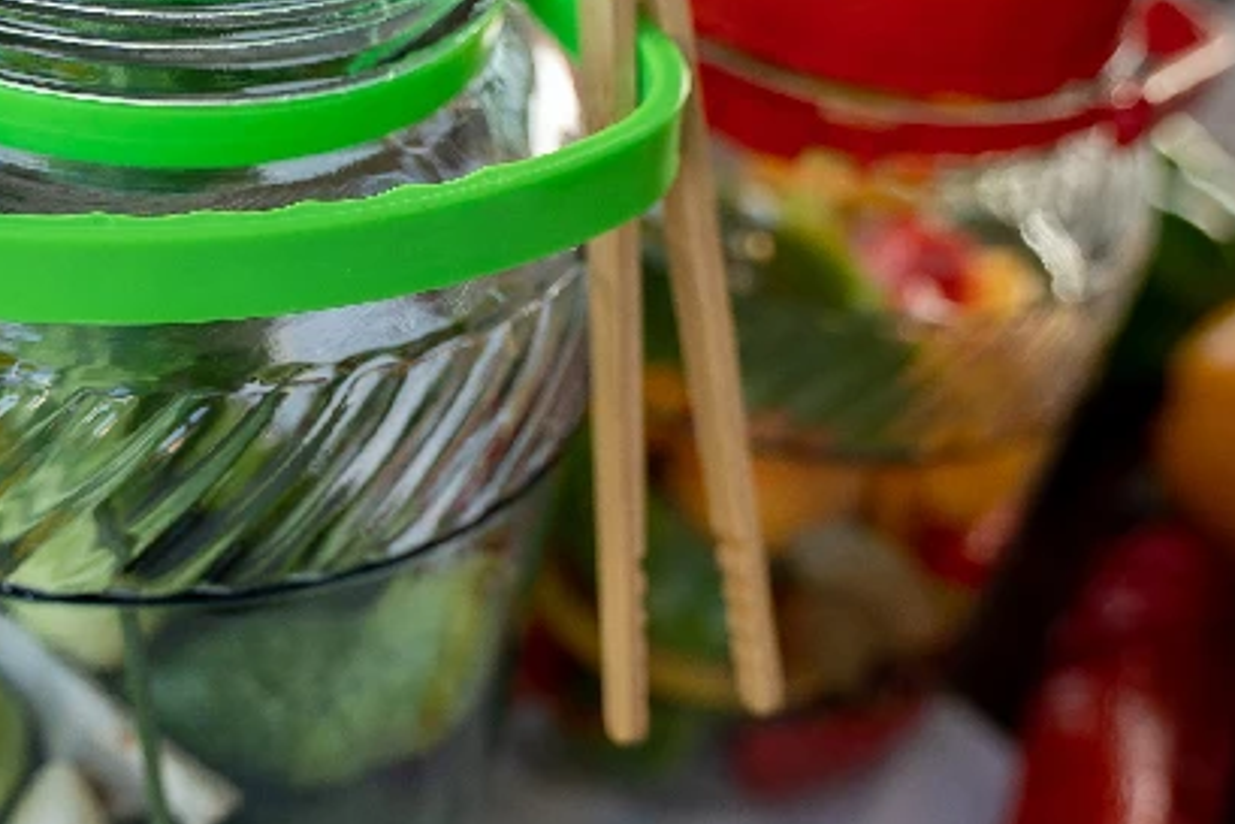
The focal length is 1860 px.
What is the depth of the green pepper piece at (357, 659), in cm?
33.9
